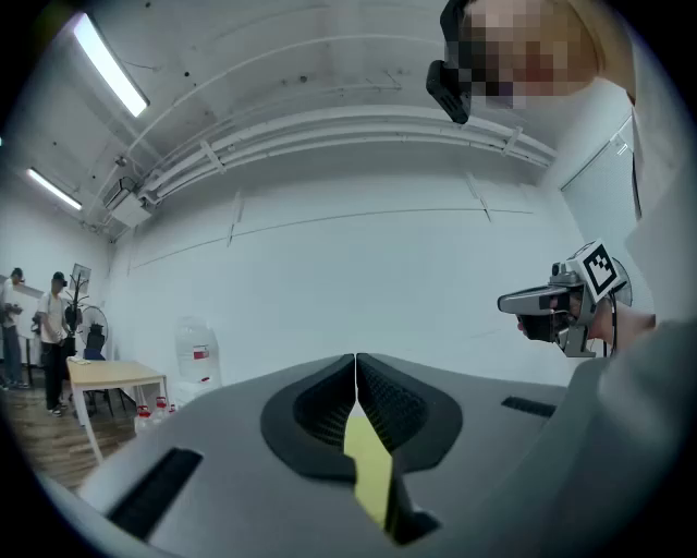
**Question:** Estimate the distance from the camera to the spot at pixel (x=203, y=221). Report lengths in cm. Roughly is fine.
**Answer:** 145 centimetres

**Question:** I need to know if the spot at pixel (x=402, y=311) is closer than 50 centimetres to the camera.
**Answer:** No

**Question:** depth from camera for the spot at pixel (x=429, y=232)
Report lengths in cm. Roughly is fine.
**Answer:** 125 centimetres

